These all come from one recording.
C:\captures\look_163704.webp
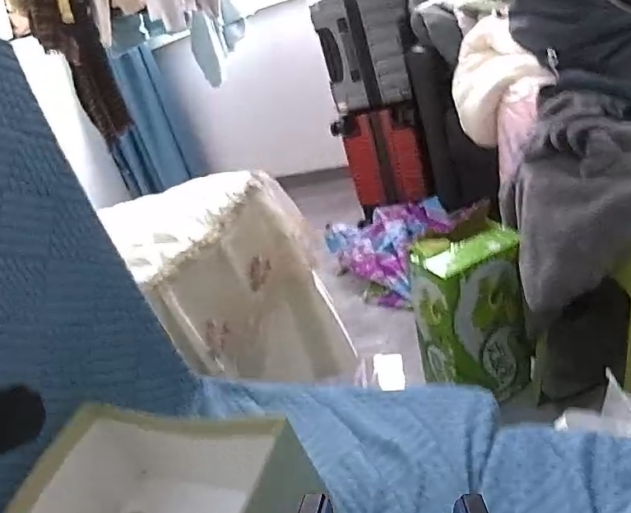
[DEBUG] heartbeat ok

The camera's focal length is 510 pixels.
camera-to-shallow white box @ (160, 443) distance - 16.2 inches
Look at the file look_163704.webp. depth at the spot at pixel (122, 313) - 20.3 inches
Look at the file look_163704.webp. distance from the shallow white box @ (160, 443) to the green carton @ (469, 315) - 21.9 inches
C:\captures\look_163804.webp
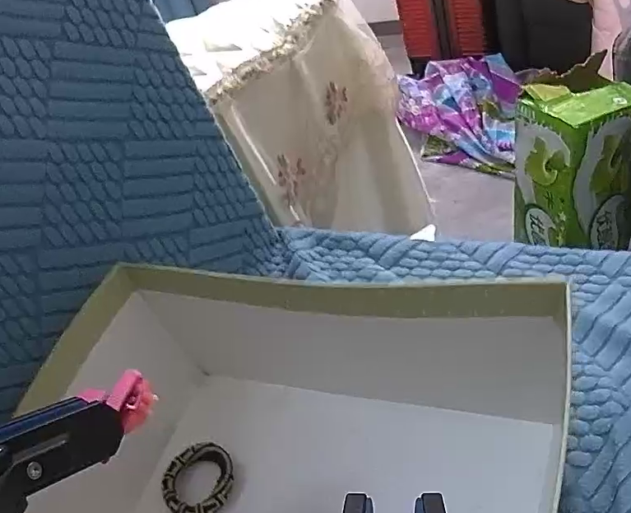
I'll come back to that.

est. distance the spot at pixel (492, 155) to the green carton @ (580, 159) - 19.9 inches
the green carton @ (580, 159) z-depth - 23.1 inches
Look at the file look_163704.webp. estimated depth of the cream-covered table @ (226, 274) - 29.2 inches
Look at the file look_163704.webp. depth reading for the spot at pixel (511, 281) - 32.1 inches
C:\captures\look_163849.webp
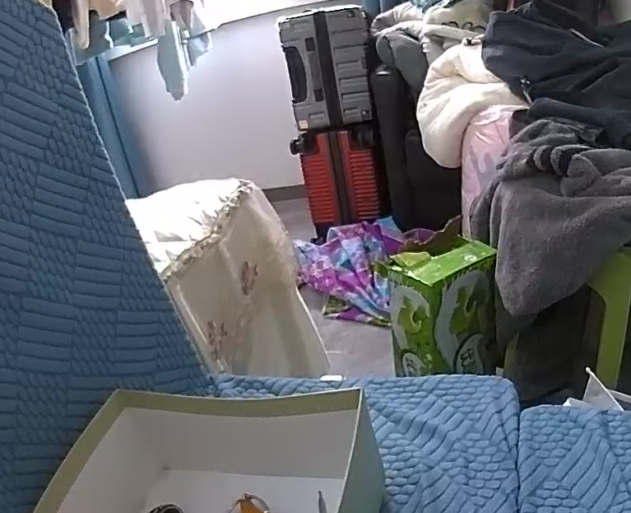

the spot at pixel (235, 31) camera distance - 83.0 inches
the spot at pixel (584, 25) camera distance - 36.0 inches
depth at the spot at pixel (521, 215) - 29.5 inches
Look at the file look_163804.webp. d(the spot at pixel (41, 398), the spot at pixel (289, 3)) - 20.6 inches
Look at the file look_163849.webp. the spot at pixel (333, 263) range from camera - 58.7 inches
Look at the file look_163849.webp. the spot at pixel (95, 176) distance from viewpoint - 18.3 inches
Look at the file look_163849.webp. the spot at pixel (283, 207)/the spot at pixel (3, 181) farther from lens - the spot at pixel (283, 207)
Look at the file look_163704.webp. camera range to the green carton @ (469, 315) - 31.5 inches
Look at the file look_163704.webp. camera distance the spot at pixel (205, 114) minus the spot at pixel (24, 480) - 81.7 inches
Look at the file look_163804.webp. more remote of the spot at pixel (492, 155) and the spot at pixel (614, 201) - the spot at pixel (492, 155)
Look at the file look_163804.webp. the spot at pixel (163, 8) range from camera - 78.8 inches
